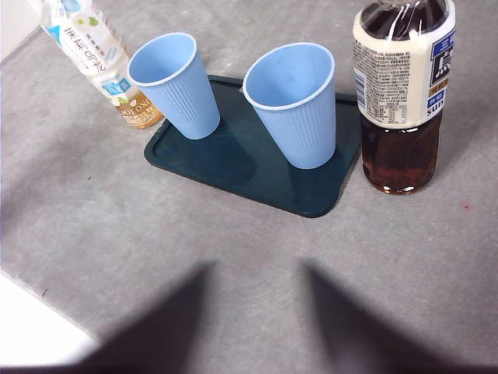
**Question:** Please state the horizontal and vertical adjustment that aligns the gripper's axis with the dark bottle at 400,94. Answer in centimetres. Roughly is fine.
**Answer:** right by 10 centimetres, then up by 4 centimetres

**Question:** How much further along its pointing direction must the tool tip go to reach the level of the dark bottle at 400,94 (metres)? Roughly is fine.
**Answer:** 0.14 metres

